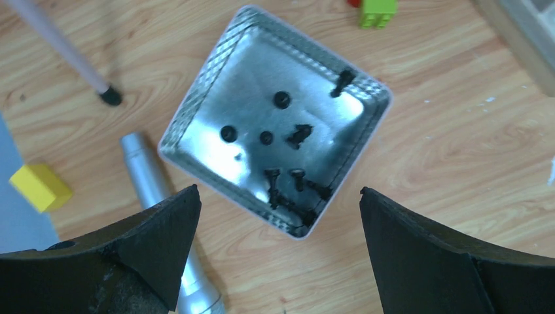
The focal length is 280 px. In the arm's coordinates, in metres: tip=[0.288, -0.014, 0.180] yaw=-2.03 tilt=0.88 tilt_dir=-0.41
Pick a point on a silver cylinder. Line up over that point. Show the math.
Silver cylinder: pixel (199, 301)
Where the gripper would land: (288, 174)
Gap right in the picture ≈ -0.090 m
Gap up in the picture ≈ -0.130 m
Picture right, in the arm's axes = (cos(yaw), sin(yaw)) = (cos(-2.03), sin(-2.03)) = (-0.443, -0.896)
Picture up, in the arm's axes = (-sin(yaw), cos(yaw)) = (0.896, -0.443)
Move = gap right × picture right + gap up × picture up = -0.090 × (-0.443, -0.896) + (-0.130) × (0.896, -0.443) = (-0.077, 0.138) m
Goal = tip + move = (0.288, -0.014) + (-0.077, 0.138) = (0.211, 0.124) m
Length of the move = √((-0.077)² + 0.138²) = 0.158 m
Lined up before moving (within 0.02 m)? 0.158 ≥ 0.02, so no
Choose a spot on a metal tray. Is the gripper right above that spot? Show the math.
Metal tray: pixel (266, 60)
Where the gripper would land: (288, 174)
Gap right in the picture ≈ -0.026 m
Gap up in the picture ≈ 0.125 m
Picture right, in the arm's axes = (cos(yaw), sin(yaw)) = (cos(-2.03), sin(-2.03)) = (-0.443, -0.896)
Picture up, in the arm's axes = (-sin(yaw), cos(yaw)) = (0.896, -0.443)
Move = gap right × picture right + gap up × picture up = -0.026 × (-0.443, -0.896) + 0.125 × (0.896, -0.443) = (0.124, -0.032) m
Goal = tip + move = (0.288, -0.014) + (0.124, -0.032) = (0.412, -0.046) m
Length of the move = √(0.124² + (-0.032)²) = 0.128 m
Lined up (within 0.02 m)? 0.128 ≥ 0.02, so no
